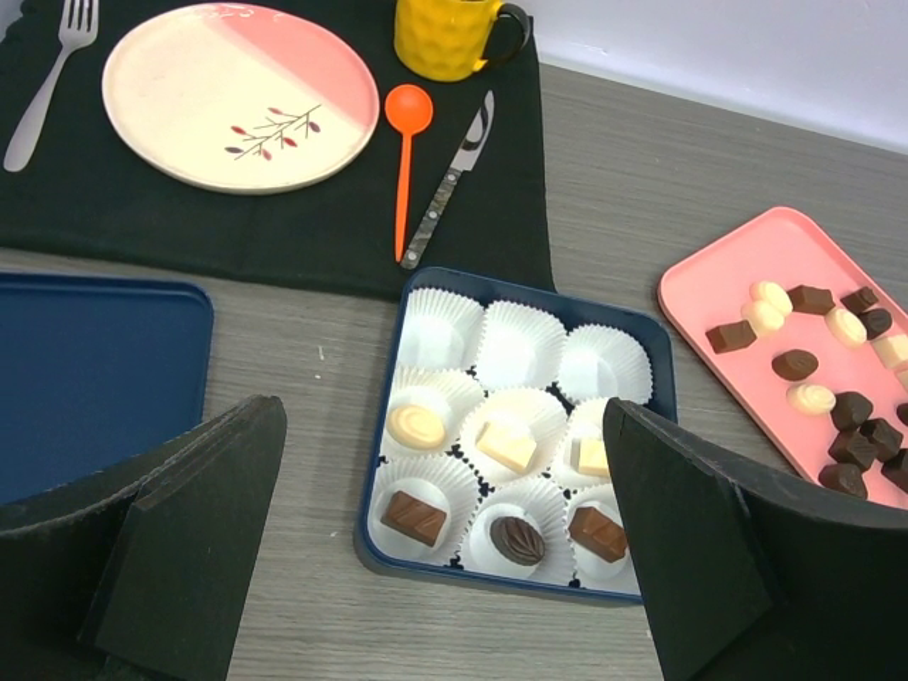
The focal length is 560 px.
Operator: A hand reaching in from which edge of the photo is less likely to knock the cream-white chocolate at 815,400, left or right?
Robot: Left
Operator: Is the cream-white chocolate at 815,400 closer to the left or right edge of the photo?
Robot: Right
